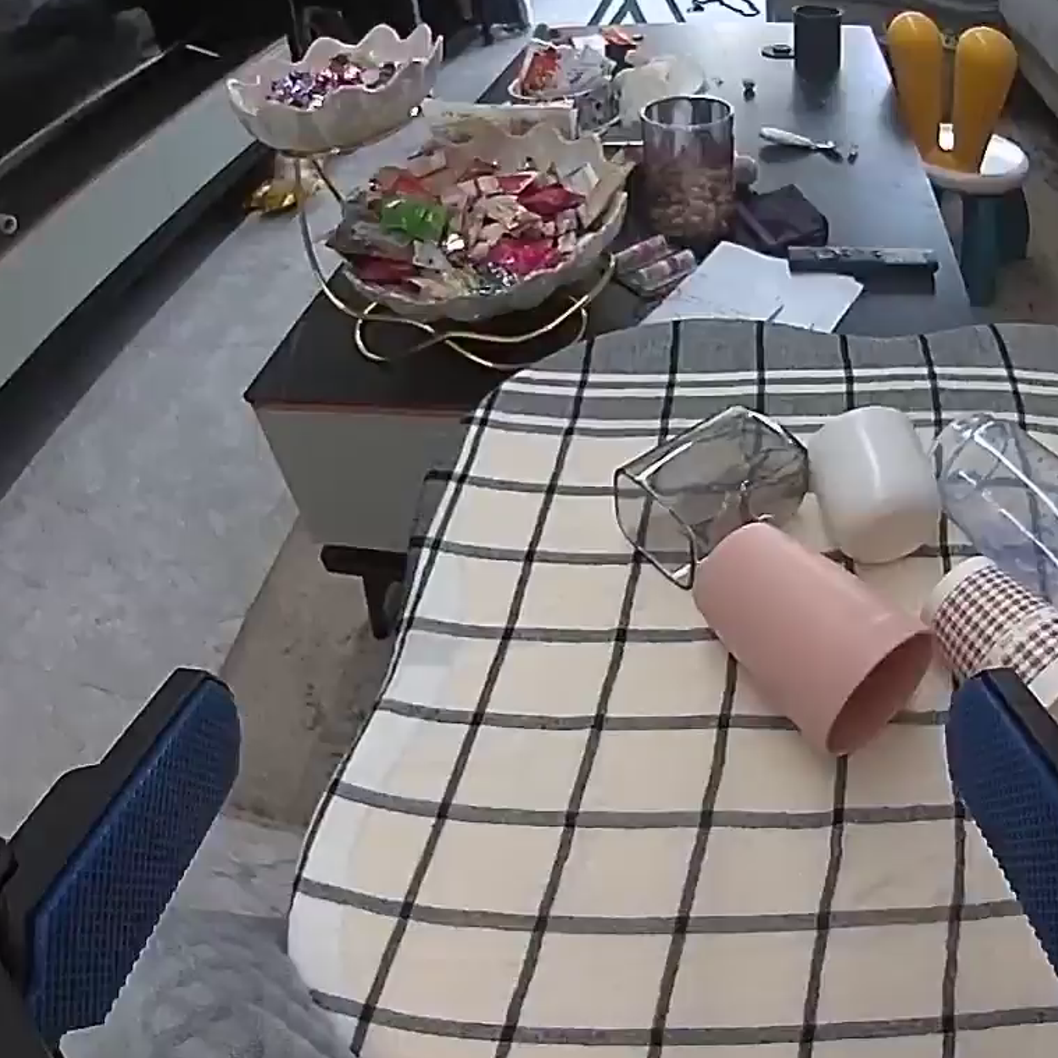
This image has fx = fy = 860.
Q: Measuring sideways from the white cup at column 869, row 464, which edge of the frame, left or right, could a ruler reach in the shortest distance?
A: Right.
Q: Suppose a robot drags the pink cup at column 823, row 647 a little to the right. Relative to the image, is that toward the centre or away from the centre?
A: Away from the centre.
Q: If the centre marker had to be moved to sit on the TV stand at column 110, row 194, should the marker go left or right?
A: Left.
